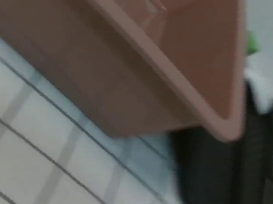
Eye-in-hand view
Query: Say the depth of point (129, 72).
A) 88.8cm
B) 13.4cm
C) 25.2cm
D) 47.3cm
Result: C
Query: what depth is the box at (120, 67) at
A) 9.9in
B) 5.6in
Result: A
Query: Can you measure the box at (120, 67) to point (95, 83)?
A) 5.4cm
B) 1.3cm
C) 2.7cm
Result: C
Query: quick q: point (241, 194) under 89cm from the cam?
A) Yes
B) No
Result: A
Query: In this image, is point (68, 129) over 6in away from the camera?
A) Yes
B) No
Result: A
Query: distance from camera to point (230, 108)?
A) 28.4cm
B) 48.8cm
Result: A
